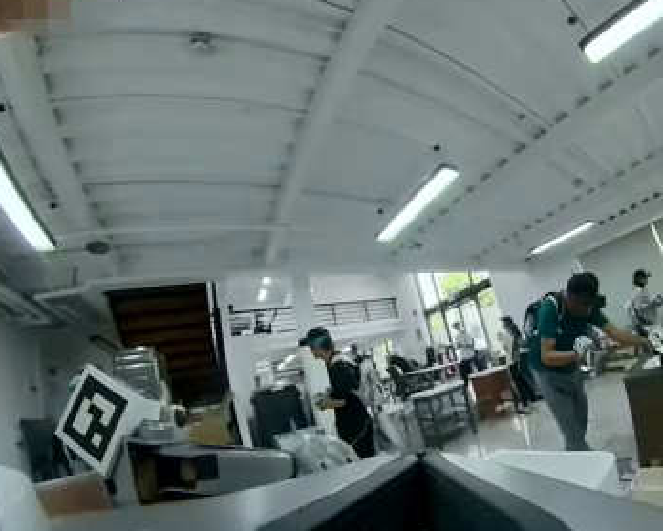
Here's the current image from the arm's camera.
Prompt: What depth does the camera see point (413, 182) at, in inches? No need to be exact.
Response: The camera is 106 in from point (413, 182).

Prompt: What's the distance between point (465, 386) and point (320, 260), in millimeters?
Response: It's about 2558 mm.

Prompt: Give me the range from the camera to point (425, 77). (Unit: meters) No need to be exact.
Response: 1.67 m.

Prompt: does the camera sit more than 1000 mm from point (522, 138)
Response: Yes

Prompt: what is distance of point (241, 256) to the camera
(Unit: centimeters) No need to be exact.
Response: Depth: 341 cm.

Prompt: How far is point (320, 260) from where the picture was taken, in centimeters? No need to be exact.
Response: 376 cm from the camera.

